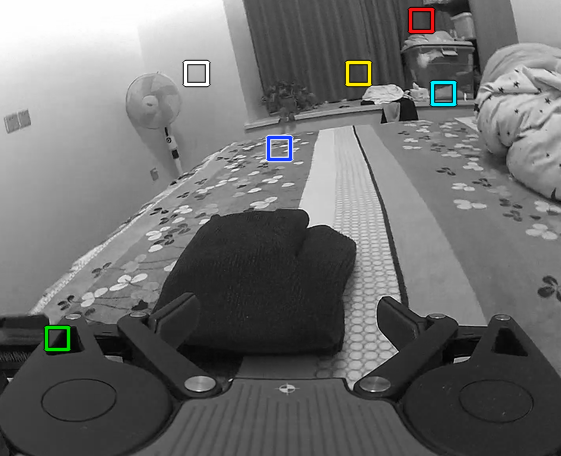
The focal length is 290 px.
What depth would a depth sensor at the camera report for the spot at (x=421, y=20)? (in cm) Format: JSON {"value_cm": 208}
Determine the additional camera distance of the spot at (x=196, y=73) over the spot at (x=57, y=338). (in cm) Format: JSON {"value_cm": 200}
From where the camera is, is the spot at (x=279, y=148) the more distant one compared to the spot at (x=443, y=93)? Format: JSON {"value": false}
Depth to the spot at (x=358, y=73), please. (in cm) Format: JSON {"value_cm": 243}
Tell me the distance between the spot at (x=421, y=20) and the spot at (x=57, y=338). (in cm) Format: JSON {"value_cm": 318}
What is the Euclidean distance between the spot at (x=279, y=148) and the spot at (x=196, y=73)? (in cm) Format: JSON {"value_cm": 126}
